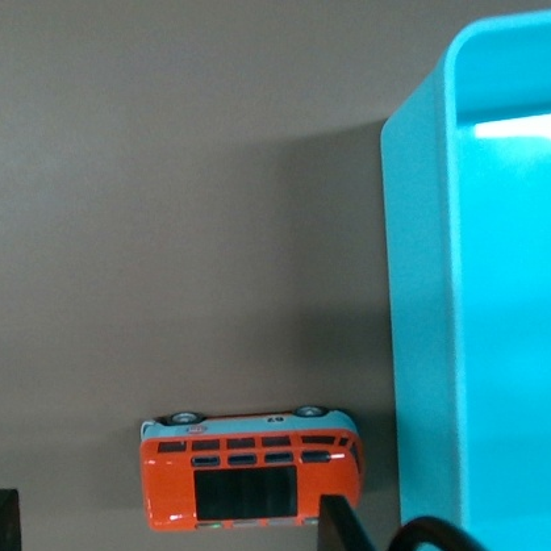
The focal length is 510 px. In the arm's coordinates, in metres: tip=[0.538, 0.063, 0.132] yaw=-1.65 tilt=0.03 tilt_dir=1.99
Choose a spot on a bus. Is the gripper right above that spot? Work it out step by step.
Bus: pixel (250, 476)
Going straight down, the gripper lands at: (190, 390)
Error right in the picture ≈ 0.031 m
Error up in the picture ≈ -0.030 m
Picture right, in the arm's axes = (cos(yaw), sin(yaw)) = (cos(-1.65), sin(-1.65)) = (-0.079, -0.997)
Picture up, in the arm's axes = (-sin(yaw), cos(yaw)) = (0.997, -0.079)
Move = error right · picture right + error up · picture up = 0.031 · (-0.079, -0.997) + (-0.030) · (0.997, -0.079) = (-0.032, -0.029) m
New position = tip + move = (0.538, 0.063) + (-0.032, -0.029) = (0.506, 0.034) m
Distance to move = √((-0.032)² + (-0.029)²) = 0.043 m
Lined up (within 0.02 m)? 0.043 ≥ 0.02, so no
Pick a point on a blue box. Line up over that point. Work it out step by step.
Blue box: pixel (420, 317)
Going straight down, the gripper lands at: (190, 390)
Error right in the picture ≈ 0.106 m
Error up in the picture ≈ 0.051 m
Picture right, in the arm's axes = (cos(yaw), sin(yaw)) = (cos(-1.65), sin(-1.65)) = (-0.079, -0.997)
Picture up, in the arm's axes = (-sin(yaw), cos(yaw)) = (0.997, -0.079)
Move = error right · picture right + error up · picture up = 0.106 · (-0.079, -0.997) + 0.051 · (0.997, -0.079) = (0.042, -0.110) m
New position = tip + move = (0.538, 0.063) + (0.042, -0.110) = (0.580, -0.047) m
Distance to move = √(0.042² + (-0.110)²) = 0.118 m
Lined up before moving (within 0.02 m)? 0.118 ≥ 0.02, so no
